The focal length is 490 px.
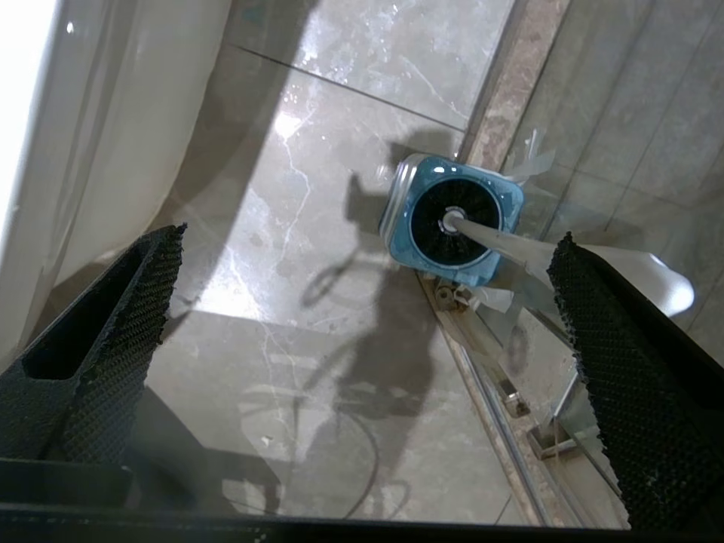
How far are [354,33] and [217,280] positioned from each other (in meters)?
0.34

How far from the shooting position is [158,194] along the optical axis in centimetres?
58.3

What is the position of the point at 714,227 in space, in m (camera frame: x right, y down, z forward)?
(0.426, -0.054, 0.628)

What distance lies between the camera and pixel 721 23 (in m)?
0.56

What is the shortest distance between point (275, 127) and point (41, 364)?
0.54m

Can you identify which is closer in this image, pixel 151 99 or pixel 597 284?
pixel 597 284

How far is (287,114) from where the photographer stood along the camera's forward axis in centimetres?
57.9

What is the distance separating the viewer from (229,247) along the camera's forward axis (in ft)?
2.03

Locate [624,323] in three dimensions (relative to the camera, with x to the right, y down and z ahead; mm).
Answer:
(48, 9, 93)

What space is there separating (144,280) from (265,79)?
531 millimetres

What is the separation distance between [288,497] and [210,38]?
0.62m

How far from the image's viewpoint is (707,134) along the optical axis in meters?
0.59

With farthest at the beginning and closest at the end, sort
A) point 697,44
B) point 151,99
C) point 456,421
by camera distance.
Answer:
point 456,421 → point 697,44 → point 151,99

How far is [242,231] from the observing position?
0.61 meters

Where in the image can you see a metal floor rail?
(477, 377)

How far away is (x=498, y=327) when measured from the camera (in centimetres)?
44.7

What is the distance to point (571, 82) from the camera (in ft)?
1.78

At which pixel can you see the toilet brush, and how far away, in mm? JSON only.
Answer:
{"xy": [450, 222], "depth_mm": 446}

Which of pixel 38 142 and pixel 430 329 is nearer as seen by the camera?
pixel 38 142
